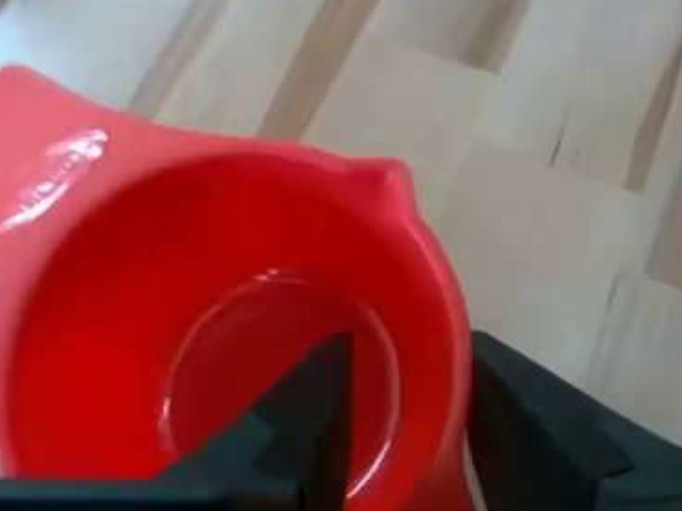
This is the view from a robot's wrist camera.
Q1. Give the two-axis move, ignoring depth, that centers the gripper on the red cup. I need it in millimeters. Use a full sentence.
A1. Depth aside, aligning with the red cup needs a move of 45 millimetres left and 17 millimetres up.

Q2. Compute the distance along the gripper's forward axis from the finger tips to the red cup. I need it in millimeters. Use a full sentence.
A2. Ignoring sideways offset, the red cup is ahead of the fingertips along the approach axis by 12 millimetres.

